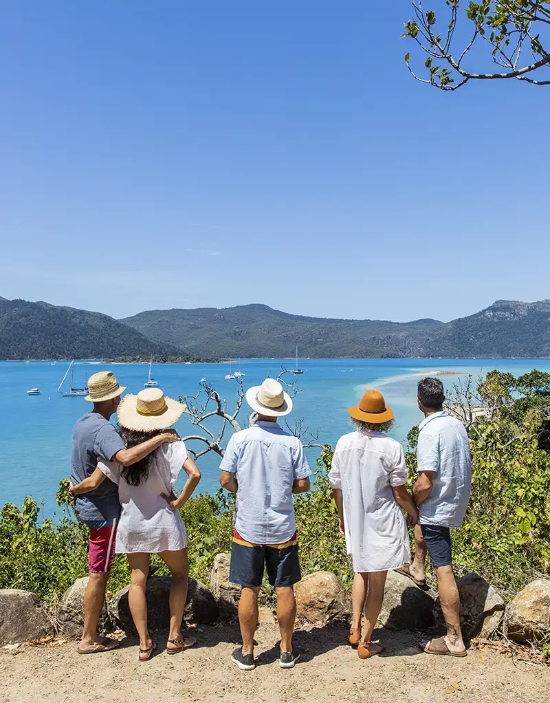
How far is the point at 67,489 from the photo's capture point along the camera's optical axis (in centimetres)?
641

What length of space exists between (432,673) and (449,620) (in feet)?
1.12

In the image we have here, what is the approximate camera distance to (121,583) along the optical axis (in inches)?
203

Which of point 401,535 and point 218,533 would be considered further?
point 218,533

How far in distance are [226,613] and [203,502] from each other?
16096 mm

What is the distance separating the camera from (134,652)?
378 centimetres

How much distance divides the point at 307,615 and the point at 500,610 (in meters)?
1.40

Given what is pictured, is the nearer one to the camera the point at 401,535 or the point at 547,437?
the point at 401,535

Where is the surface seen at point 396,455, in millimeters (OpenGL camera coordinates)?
(778, -663, -3596)

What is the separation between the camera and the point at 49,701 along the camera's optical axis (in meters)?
3.24

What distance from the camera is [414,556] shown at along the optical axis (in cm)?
454

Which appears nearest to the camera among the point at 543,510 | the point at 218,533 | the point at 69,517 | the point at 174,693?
the point at 174,693

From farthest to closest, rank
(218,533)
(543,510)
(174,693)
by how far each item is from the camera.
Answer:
(218,533), (543,510), (174,693)

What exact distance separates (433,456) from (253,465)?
1.14m

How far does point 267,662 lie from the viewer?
368cm

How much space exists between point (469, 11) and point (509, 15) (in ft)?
1.44

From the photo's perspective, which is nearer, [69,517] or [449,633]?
[449,633]

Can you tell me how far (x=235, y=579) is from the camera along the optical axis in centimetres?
359

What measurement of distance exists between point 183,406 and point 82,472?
784 mm

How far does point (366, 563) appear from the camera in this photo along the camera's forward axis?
3627mm

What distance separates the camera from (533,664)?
353cm

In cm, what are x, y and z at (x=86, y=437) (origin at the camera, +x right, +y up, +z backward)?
(-124, -57, -369)

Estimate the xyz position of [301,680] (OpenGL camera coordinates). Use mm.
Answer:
(162, -2016, -3438)
